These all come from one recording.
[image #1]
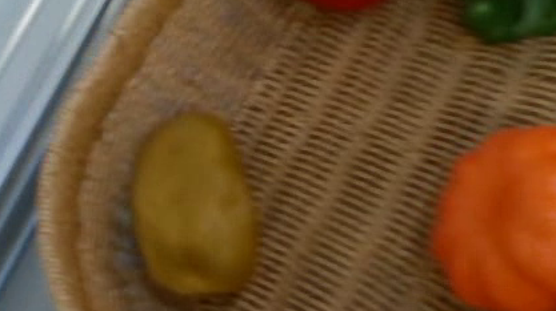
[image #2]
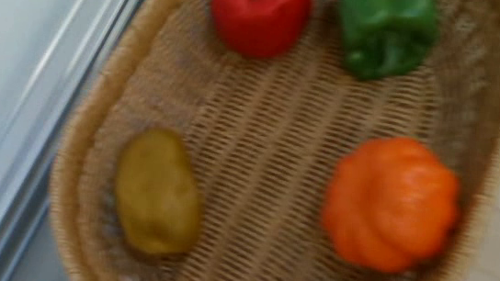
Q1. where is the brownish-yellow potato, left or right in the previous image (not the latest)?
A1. Left

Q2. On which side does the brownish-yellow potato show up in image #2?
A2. Left

